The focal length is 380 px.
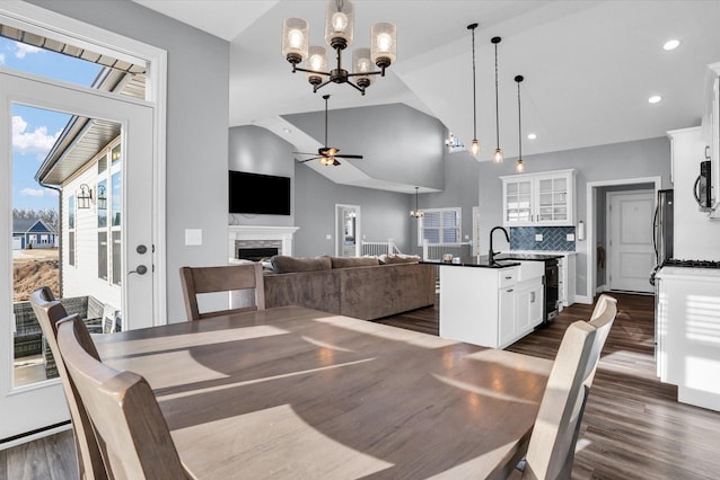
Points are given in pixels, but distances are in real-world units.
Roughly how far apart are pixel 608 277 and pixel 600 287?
0.27 metres

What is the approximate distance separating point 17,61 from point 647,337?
19.9 ft

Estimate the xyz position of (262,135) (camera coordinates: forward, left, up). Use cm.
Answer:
(858, 219, 235)

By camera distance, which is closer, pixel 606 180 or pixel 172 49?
pixel 172 49

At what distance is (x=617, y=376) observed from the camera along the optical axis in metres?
3.18

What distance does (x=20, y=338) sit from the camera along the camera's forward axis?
2.18 m

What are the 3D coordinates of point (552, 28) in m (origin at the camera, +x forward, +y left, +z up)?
(4.30, -2.17, 2.38)

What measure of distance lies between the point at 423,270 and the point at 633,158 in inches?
160

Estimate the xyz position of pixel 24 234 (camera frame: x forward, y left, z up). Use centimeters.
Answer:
(223, 196, 3)

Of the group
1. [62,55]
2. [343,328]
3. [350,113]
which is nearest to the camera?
[343,328]

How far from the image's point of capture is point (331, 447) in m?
0.65

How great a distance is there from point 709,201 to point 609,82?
279cm

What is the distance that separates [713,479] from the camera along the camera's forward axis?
1.83 m

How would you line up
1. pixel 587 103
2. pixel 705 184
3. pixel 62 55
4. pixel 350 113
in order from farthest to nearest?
pixel 350 113, pixel 587 103, pixel 705 184, pixel 62 55

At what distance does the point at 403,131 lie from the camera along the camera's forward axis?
1043cm

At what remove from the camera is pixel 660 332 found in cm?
277

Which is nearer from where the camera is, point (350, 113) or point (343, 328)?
point (343, 328)

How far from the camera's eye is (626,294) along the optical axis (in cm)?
749

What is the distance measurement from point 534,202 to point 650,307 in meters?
2.49

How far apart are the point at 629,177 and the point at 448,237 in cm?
578

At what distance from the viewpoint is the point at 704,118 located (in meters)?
3.52

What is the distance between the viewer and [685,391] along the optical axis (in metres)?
2.64

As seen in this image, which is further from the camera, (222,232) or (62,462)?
(222,232)
